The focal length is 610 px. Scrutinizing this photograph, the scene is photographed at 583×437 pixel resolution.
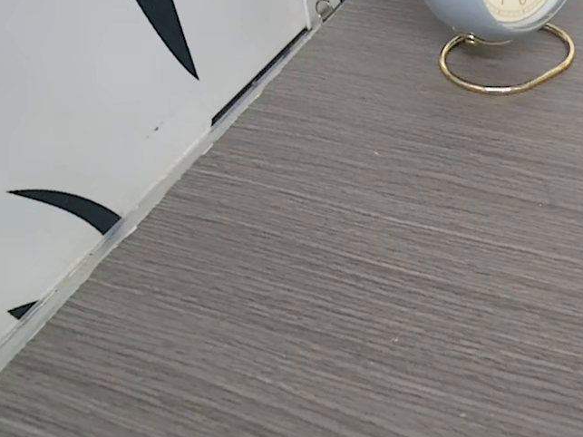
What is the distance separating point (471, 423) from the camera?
0.587ft

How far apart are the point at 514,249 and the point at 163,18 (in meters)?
0.242

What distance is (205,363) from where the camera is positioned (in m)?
0.221

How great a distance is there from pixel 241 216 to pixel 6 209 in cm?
11.4

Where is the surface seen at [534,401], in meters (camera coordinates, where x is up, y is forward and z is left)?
(-0.055, 0.179, -0.078)

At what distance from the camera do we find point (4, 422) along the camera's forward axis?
0.724 ft

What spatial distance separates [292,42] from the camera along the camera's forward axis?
485mm

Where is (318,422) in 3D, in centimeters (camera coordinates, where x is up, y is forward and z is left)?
(-6.1, 19.2, -1.0)

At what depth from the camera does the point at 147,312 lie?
0.244 metres

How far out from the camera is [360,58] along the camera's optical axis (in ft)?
1.148

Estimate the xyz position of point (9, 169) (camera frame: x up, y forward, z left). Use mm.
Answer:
(16, 319, 118)

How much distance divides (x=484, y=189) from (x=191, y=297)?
12.7cm

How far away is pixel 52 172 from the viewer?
33.8 centimetres

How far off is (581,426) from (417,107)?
181 millimetres

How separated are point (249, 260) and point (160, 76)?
0.552ft

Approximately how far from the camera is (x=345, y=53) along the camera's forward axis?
13.96 inches

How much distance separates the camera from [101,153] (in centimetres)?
36.1

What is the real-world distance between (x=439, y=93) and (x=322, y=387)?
0.564ft
